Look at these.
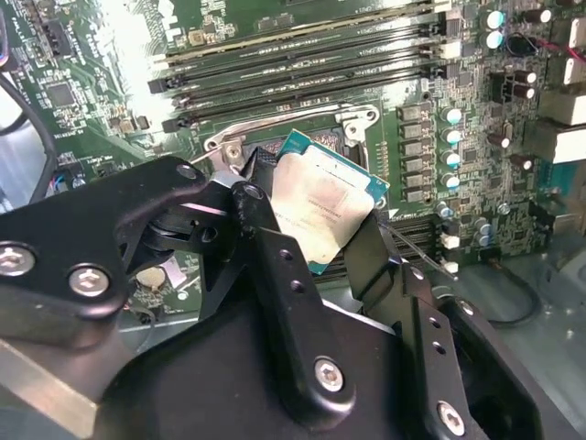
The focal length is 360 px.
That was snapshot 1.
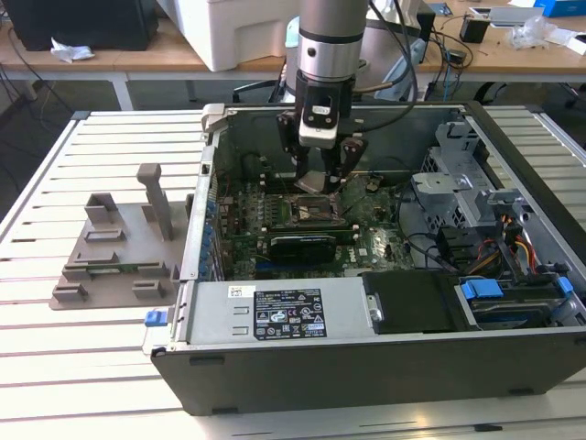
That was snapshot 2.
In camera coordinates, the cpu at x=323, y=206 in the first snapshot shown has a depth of 5.7 inches.
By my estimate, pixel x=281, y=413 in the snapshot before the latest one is 2.4 inches from the camera.
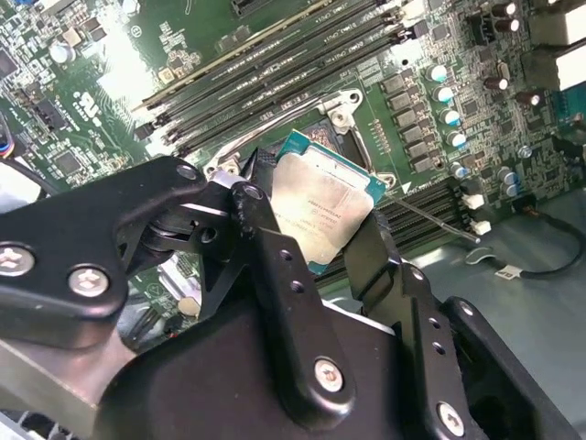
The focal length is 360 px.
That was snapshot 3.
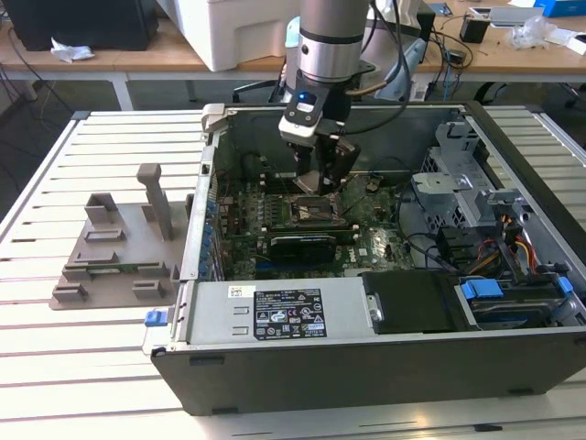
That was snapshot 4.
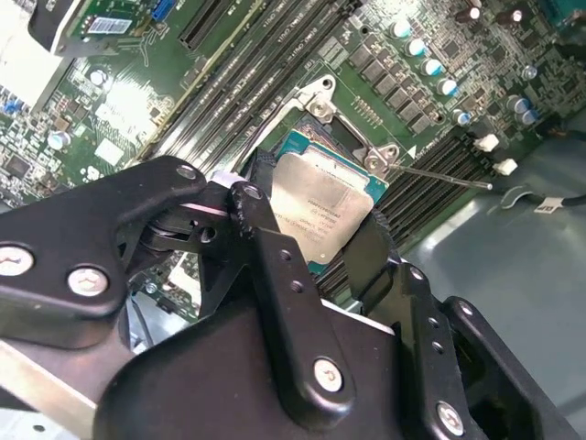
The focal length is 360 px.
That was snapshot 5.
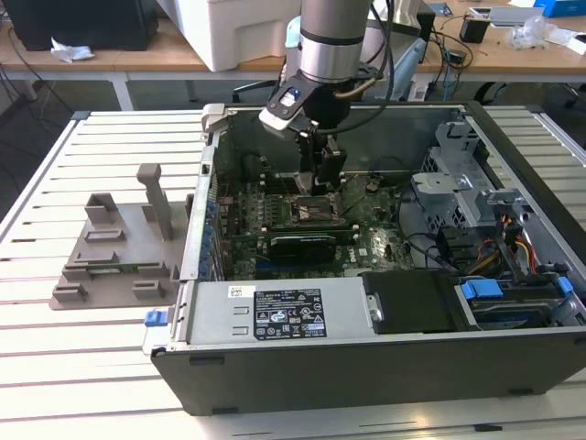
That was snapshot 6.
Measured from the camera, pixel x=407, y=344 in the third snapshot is 3.5 inches away.
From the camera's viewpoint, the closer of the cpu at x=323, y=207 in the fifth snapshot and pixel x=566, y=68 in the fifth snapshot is the cpu at x=323, y=207 in the fifth snapshot.
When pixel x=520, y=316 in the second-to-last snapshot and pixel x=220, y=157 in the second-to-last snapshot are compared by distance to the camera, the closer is pixel x=520, y=316 in the second-to-last snapshot.
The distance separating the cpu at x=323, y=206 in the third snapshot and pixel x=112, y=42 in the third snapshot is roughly 5.7 inches.
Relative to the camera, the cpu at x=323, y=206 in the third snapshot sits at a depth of 5.6 inches.
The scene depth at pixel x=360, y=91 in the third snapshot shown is 8.0 inches.
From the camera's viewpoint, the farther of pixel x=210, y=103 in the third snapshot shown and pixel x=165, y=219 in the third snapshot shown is pixel x=210, y=103 in the third snapshot shown.
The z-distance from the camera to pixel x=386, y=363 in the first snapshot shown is 3.3 inches.
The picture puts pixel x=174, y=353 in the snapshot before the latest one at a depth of 2.4 inches.
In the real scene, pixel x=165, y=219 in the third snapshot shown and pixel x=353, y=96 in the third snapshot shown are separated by 5.6 inches, point to point.
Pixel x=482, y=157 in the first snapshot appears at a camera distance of 8.8 inches.
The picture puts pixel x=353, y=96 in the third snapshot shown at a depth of 8.1 inches.
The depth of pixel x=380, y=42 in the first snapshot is 7.5 inches.
